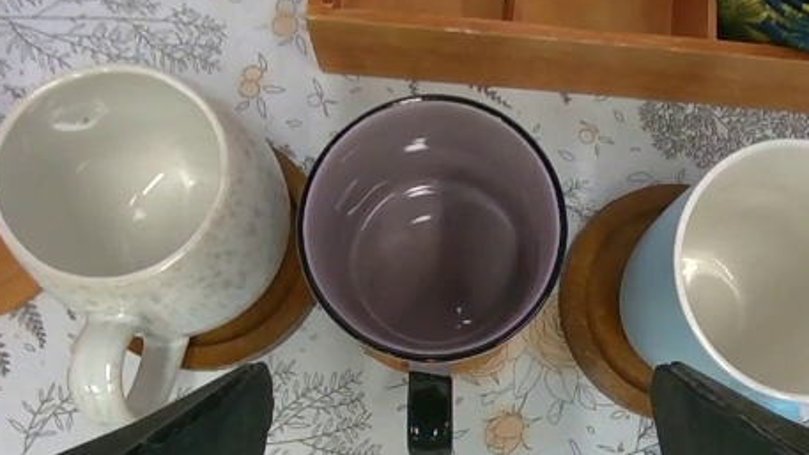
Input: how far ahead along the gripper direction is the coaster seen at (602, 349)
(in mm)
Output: 98mm
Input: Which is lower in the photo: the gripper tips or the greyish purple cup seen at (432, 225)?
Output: the gripper tips
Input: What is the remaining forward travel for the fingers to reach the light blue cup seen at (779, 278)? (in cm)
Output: 10.5cm
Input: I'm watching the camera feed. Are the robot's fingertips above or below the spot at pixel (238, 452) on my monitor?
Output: above
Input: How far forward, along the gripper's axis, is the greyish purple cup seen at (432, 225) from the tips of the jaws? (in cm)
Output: 14.1cm
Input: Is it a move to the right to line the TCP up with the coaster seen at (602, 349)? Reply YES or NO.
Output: YES
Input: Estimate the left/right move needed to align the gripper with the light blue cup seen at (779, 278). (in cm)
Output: right by 12.9cm
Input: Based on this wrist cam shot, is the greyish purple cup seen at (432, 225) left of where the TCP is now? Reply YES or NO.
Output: YES
